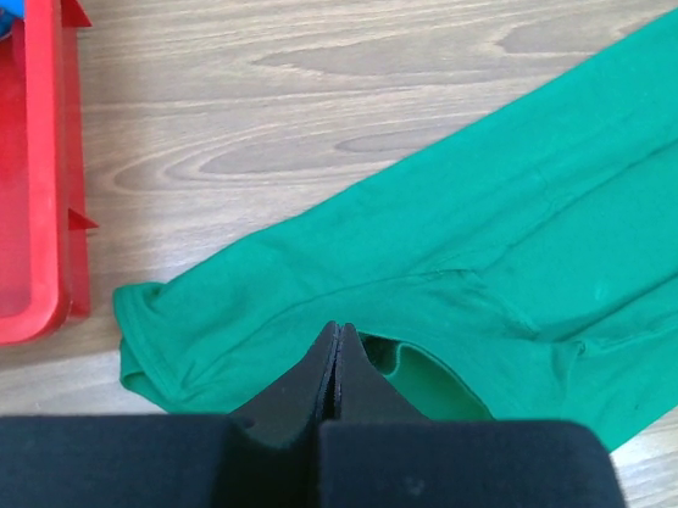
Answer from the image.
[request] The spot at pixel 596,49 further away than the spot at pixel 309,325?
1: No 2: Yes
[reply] 2
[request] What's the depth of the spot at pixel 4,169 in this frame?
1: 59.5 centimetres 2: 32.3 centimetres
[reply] 2
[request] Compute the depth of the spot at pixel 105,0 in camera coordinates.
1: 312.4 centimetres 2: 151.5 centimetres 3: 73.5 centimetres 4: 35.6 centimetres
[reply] 4
